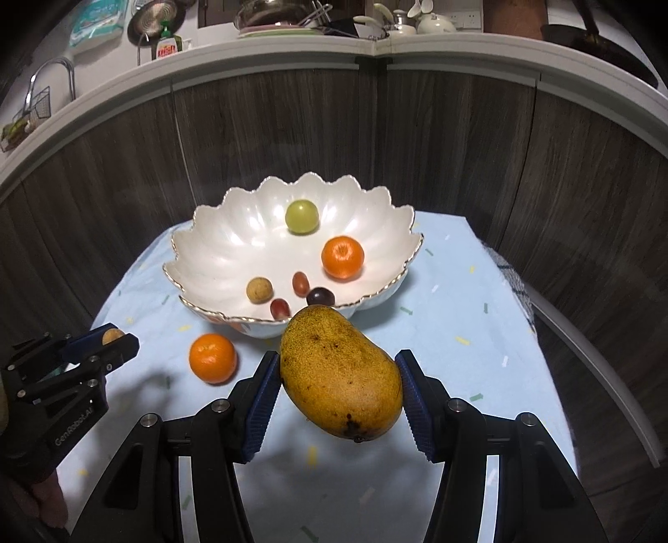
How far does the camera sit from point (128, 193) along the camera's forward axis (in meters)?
0.352

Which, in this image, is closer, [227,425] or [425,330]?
[227,425]

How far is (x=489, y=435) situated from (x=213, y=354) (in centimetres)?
19.7

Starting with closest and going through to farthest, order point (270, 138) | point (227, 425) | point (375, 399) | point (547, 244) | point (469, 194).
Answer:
point (227, 425), point (375, 399), point (547, 244), point (469, 194), point (270, 138)

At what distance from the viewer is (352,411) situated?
0.297 feet

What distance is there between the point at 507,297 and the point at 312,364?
0.847 feet

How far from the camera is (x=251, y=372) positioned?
8.30 inches

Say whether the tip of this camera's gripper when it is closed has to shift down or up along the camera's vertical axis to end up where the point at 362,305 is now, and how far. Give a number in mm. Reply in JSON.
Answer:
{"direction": "up", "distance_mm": 23}

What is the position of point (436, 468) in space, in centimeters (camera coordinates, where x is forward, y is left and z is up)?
(14.3, -7.2, -13.2)

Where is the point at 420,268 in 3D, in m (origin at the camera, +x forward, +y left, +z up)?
(0.304, -0.101, 0.023)

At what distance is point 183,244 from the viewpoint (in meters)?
0.261

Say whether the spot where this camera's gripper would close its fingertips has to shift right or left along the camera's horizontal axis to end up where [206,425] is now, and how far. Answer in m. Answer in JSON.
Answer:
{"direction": "left", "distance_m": 0.042}

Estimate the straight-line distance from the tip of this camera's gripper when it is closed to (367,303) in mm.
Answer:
81

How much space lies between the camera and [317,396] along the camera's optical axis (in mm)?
96

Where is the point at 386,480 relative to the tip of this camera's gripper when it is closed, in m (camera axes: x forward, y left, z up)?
(0.012, -0.033, -0.099)

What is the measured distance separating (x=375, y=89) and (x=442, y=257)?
0.450 m

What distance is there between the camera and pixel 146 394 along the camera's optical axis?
0.596 ft

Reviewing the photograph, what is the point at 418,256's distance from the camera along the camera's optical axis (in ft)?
1.059

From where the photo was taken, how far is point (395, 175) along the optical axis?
21.73 inches

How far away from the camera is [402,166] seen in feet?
1.698

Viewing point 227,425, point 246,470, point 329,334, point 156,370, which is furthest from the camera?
point 156,370

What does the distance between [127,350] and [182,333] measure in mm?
106

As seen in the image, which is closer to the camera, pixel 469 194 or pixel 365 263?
pixel 365 263

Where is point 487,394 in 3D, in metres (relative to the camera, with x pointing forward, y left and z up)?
(0.181, -0.129, -0.092)

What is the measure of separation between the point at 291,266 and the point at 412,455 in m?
0.240

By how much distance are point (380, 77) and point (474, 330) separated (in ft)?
1.832

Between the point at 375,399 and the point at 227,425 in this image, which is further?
the point at 375,399
